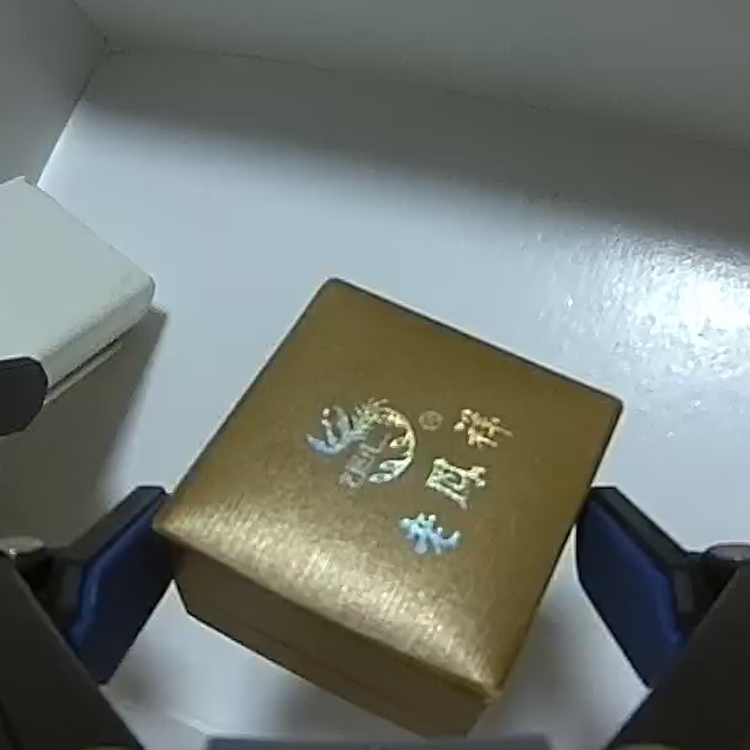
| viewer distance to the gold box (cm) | 12.6 |
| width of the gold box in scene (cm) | 5.2 |
